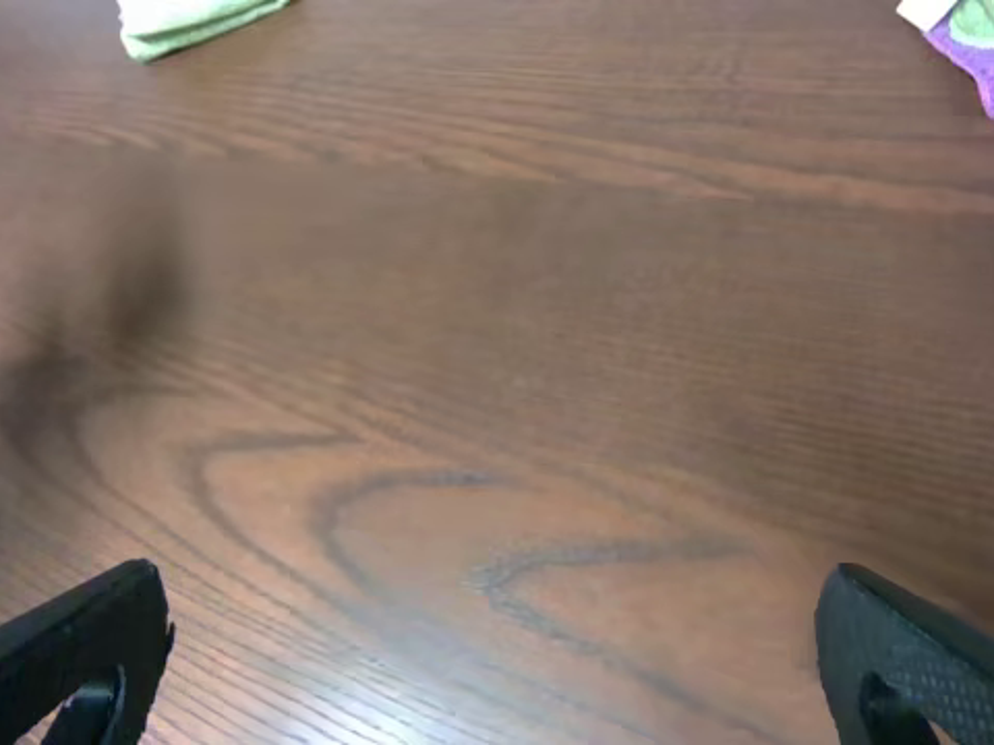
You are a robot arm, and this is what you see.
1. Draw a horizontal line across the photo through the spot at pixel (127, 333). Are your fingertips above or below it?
The fingertips appear below the spot at pixel (127, 333) in the photo.
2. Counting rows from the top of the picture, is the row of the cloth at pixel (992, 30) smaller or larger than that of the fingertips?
The row number is smaller for the cloth at pixel (992, 30).
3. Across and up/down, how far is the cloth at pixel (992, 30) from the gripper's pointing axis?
Go 25.4 cm right and 8.8 cm up.
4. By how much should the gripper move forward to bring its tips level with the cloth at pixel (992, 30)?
30.5 cm in the pointing direction.
